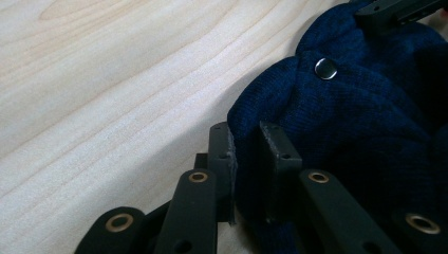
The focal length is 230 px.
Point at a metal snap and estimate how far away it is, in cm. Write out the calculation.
Location: (325, 68)
Endpoints: (318, 61), (333, 77)
Apparent size = √((333 - 318)² + (77 - 61)²) = 22 px
True size ≈ 1.0 cm
Distance from the camera = focal length · true size / apparent size = 230 · 1.0 / 22 = 10.5 cm
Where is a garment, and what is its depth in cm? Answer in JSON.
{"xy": [370, 122], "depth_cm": 9.5}
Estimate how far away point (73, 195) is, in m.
0.094
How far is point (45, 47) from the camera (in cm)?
11.0
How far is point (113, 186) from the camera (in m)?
0.099
